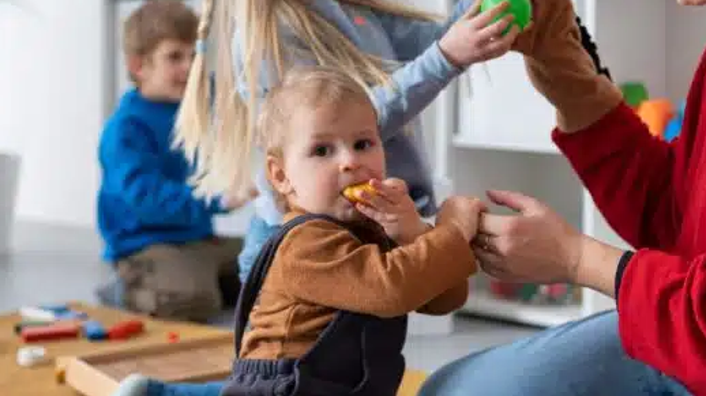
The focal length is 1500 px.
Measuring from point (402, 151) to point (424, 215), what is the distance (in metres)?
0.10

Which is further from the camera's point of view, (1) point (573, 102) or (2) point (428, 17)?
(2) point (428, 17)

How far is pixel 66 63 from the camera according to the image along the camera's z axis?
4.95 metres

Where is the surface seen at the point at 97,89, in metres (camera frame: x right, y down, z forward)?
(-0.82, -0.35, 4.83)

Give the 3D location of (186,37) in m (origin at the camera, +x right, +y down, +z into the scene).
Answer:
(-0.40, -0.38, 3.58)

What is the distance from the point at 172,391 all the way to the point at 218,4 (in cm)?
59

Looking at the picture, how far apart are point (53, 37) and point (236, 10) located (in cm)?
289

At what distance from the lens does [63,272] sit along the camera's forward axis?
13.2ft

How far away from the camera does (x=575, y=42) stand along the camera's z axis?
1.88 meters

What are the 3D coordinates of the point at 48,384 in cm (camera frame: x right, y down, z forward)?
(-55, 34, 270)

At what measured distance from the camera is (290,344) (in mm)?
1786

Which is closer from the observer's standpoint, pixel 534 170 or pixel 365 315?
pixel 365 315

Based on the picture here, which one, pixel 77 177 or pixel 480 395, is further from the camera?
pixel 77 177

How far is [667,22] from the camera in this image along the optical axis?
3.41 m

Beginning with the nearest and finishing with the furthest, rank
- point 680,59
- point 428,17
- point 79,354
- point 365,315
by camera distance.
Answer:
point 365,315
point 428,17
point 79,354
point 680,59

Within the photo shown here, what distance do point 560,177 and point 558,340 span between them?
1780mm

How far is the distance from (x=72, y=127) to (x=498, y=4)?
331cm

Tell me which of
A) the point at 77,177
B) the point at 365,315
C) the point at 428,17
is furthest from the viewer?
the point at 77,177

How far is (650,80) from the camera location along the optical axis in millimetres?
3397

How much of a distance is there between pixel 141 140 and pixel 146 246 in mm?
253

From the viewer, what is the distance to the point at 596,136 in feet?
6.13

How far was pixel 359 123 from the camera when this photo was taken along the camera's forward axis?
1.77 m

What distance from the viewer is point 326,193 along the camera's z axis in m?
1.77
